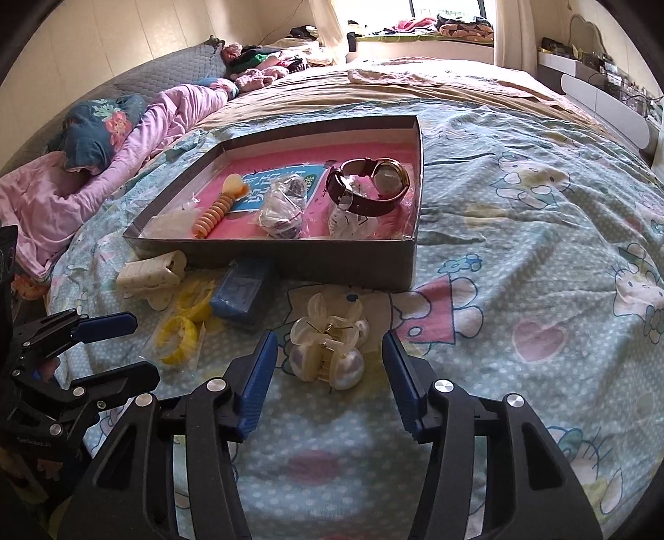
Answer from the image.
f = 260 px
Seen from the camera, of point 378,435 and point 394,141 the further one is point 394,141.
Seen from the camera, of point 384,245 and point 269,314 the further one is point 269,314.
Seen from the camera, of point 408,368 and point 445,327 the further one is point 445,327.
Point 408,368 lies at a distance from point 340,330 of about 4.4 centimeters.
